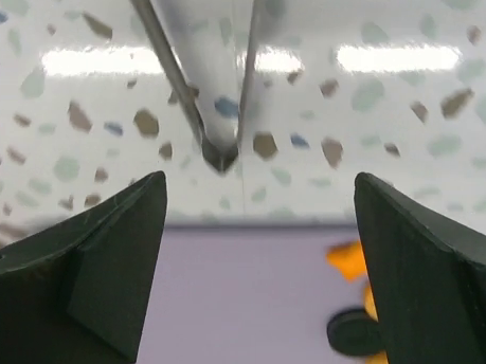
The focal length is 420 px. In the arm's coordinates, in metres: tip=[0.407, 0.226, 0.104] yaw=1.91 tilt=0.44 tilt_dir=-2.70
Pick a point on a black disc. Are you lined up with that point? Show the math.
Black disc: pixel (353, 330)
Going straight down, the gripper lands at: (269, 93)
Error right in the picture: about 0.064 m
Error up in the picture: about -0.185 m
Picture right, in the arm's axes = (cos(yaw), sin(yaw)) = (cos(1.91), sin(1.91)) = (-0.333, 0.943)
Picture up, in the arm's axes = (-sin(yaw), cos(yaw)) = (-0.943, -0.333)
Move = error right * picture right + error up * picture up = 0.064 * (-0.333, 0.943) + (-0.185) * (-0.943, -0.333) = (0.153, 0.122) m
New position = tip + move = (0.407, 0.226) + (0.153, 0.122) = (0.560, 0.348) m
Distance to move = sqrt(0.153^2 + 0.122^2) = 0.196 m
Lined up (within 0.02 m)? 0.196 >= 0.02, so no
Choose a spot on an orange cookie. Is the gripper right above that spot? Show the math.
Orange cookie: pixel (345, 256)
Going straight down, the gripper lands at: (269, 93)
Error right in the picture: about 0.052 m
Error up in the picture: about -0.113 m
Picture right, in the arm's axes = (cos(yaw), sin(yaw)) = (cos(1.91), sin(1.91)) = (-0.333, 0.943)
Picture up, in the arm's axes = (-sin(yaw), cos(yaw)) = (-0.943, -0.333)
Move = error right * picture right + error up * picture up = 0.052 * (-0.333, 0.943) + (-0.113) * (-0.943, -0.333) = (0.089, 0.087) m
New position = tip + move = (0.407, 0.226) + (0.089, 0.087) = (0.496, 0.313) m
Distance to move = sqrt(0.089^2 + 0.087^2) = 0.124 m
Lined up (within 0.02 m)? 0.124 >= 0.02, so no
